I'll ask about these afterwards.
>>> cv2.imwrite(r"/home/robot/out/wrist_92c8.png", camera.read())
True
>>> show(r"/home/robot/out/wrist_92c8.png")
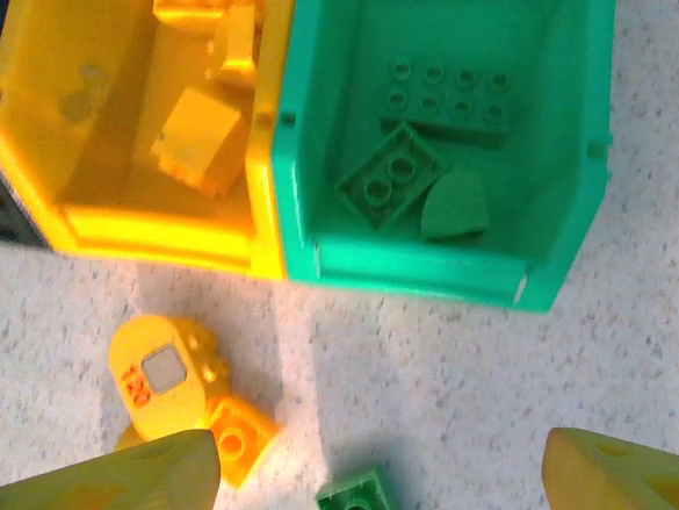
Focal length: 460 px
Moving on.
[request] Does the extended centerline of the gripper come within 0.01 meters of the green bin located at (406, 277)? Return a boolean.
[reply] False
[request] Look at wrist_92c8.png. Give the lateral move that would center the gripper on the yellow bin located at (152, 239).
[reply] Centering the tool tip on the yellow bin located at (152, 239) calls for a sideways translation of 0.106 meters left.
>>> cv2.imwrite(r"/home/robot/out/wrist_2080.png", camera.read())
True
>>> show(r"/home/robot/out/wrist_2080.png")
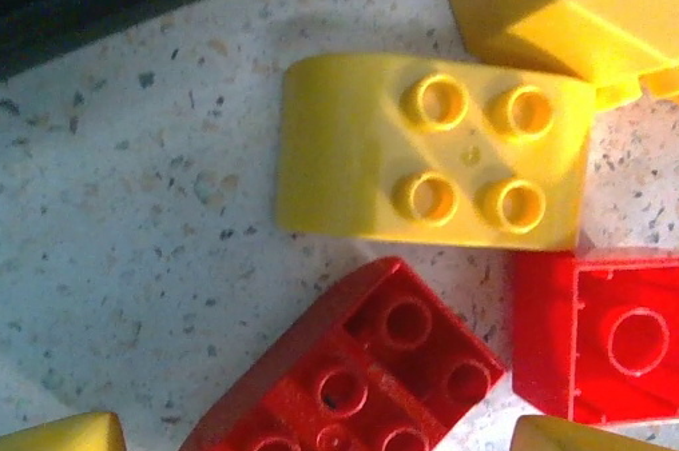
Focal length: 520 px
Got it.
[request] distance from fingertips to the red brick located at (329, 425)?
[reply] Measured from the fingertips, the red brick located at (329, 425) is 0.004 meters away.
